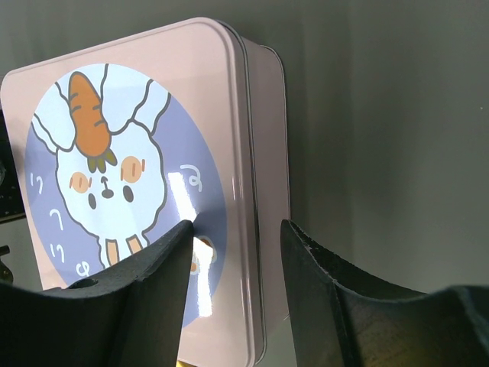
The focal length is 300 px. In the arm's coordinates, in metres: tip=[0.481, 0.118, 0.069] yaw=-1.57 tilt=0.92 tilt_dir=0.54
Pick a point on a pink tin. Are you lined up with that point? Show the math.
Pink tin: pixel (145, 131)
Spot straight below the gripper: (236, 226)
Gap right in the image ≈ -0.045 m
Gap up in the image ≈ 0.046 m
Image right, in the arm's axes = (cos(yaw), sin(yaw)) = (cos(-1.57), sin(-1.57)) = (0.001, -1.000)
Image up, in the arm's axes = (-sin(yaw), cos(yaw)) = (1.000, 0.001)
Move = gap right × image right + gap up × image up = -0.045 × (0.001, -1.000) + 0.046 × (1.000, 0.001) = (0.046, 0.045) m
Goal = tip + move = (0.481, 0.118) + (0.046, 0.045) = (0.527, 0.163) m
Distance to move = √(0.046² + 0.045²) = 0.064 m
Lined up (within 0.02 m)? 0.064 ≥ 0.02, so no
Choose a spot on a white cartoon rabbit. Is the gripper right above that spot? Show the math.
White cartoon rabbit: pixel (95, 118)
Spot straight below the gripper: (236, 226)
Gap right in the image ≈ -0.083 m
Gap up in the image ≈ 0.054 m
Image right, in the arm's axes = (cos(yaw), sin(yaw)) = (cos(-1.57), sin(-1.57)) = (0.001, -1.000)
Image up, in the arm's axes = (-sin(yaw), cos(yaw)) = (1.000, 0.001)
Move = gap right × image right + gap up × image up = -0.083 × (0.001, -1.000) + 0.054 × (1.000, 0.001) = (0.054, 0.083) m
Goal = tip + move = (0.481, 0.118) + (0.054, 0.083) = (0.535, 0.201) m
Distance to move = √(0.054² + 0.083²) = 0.099 m
Lined up (within 0.02 m)? 0.099 ≥ 0.02, so no
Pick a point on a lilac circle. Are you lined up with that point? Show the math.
Lilac circle: pixel (180, 141)
Spot straight below the gripper: (236, 226)
Gap right in the image ≈ -0.022 m
Gap up in the image ≈ 0.041 m
Image right, in the arm's axes = (cos(yaw), sin(yaw)) = (cos(-1.57), sin(-1.57)) = (0.001, -1.000)
Image up, in the arm's axes = (-sin(yaw), cos(yaw)) = (1.000, 0.001)
Move = gap right × image right + gap up × image up = -0.022 × (0.001, -1.000) + 0.041 × (1.000, 0.001) = (0.041, 0.022) m
Goal = tip + move = (0.481, 0.118) + (0.041, 0.022) = (0.522, 0.140) m
Distance to move = √(0.041² + 0.022²) = 0.047 m
Lined up (within 0.02 m)? 0.047 ≥ 0.02, so no
